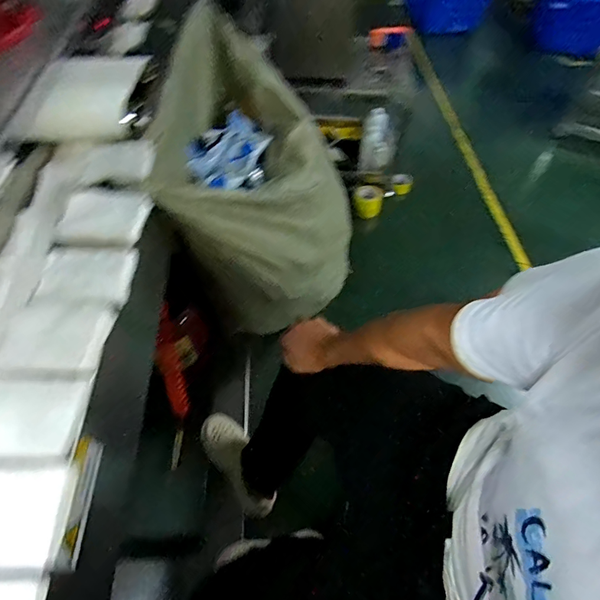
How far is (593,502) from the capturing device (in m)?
0.217

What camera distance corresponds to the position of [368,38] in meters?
1.749

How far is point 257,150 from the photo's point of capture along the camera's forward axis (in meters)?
0.943

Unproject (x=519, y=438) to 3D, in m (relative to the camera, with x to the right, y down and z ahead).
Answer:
(0.170, 0.107, 0.310)

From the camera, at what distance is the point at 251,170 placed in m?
0.944

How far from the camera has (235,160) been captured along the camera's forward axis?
909mm

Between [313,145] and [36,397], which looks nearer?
[36,397]

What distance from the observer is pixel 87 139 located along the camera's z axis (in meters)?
0.652

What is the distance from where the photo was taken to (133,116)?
66.1cm

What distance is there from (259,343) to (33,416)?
867mm

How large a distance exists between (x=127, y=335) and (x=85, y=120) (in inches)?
24.39

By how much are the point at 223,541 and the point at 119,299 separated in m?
0.875

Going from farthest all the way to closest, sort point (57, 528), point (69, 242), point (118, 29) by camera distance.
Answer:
point (118, 29) > point (69, 242) > point (57, 528)

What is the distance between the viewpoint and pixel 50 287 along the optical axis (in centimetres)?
45.7

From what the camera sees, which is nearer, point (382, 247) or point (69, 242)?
point (69, 242)

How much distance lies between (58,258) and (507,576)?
53.9cm

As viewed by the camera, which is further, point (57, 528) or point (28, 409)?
point (28, 409)

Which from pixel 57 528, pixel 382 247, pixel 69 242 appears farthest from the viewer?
pixel 382 247

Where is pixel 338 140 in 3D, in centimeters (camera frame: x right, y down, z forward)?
(19.8, -81.6, 205.2)

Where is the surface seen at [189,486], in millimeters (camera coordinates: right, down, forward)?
(-305, 515, 1107)

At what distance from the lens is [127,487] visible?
101.9 centimetres

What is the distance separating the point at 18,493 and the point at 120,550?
2.455ft

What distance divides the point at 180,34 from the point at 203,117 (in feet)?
0.593
